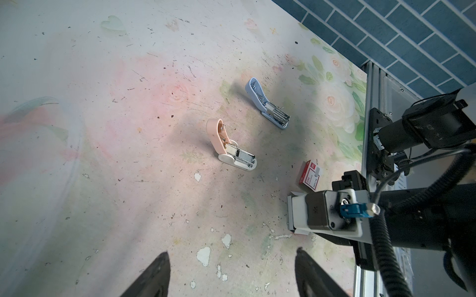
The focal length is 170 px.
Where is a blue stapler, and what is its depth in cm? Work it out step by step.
Pixel: (273, 113)
Edges: (247, 83), (286, 127)
Size in pixels = √((286 - 247)² + (127 - 83)²) = 59 px
Actual size ≈ 11.0 cm
Depth = focal length × actual size / size in pixels = 170 × 11.0 / 59 = 31.7 cm
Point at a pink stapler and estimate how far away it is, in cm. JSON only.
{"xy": [232, 155], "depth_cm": 26.3}
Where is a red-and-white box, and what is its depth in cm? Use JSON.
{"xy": [311, 172], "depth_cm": 30.5}
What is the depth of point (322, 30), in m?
0.529
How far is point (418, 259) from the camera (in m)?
0.336
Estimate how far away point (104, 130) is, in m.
0.228
